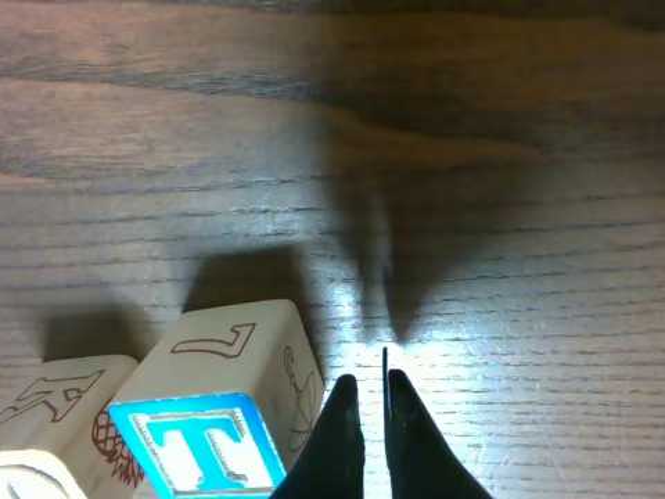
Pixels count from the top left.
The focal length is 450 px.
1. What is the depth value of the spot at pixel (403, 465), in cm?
6.0cm
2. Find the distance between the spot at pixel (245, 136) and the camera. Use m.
0.089m
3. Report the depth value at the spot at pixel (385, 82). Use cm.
8.0cm
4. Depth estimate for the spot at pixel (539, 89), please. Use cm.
7.6cm
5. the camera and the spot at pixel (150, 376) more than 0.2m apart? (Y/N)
N
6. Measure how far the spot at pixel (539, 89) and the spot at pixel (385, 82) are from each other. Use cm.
2.7cm
